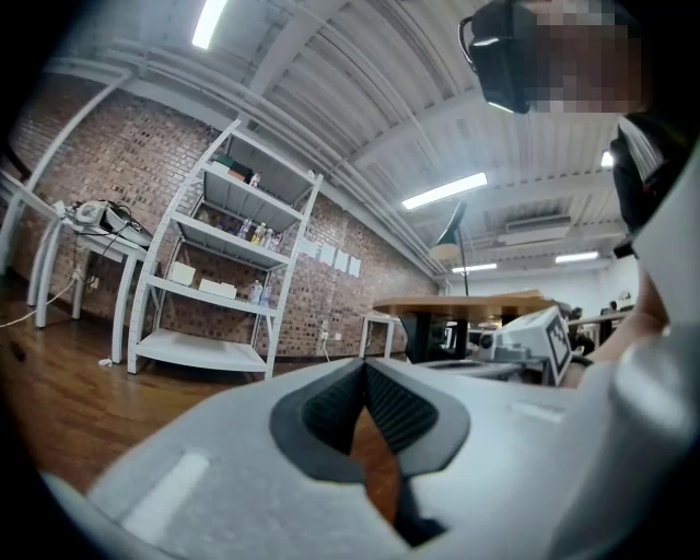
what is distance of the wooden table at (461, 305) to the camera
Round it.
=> Approx. 0.4 metres.
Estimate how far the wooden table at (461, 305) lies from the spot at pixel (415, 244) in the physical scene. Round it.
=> Approx. 3.3 metres.
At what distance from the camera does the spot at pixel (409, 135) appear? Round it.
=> Approx. 1.4 metres.
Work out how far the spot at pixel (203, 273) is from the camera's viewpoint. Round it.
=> Approx. 1.2 metres.
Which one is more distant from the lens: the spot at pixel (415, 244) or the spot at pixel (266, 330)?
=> The spot at pixel (415, 244).
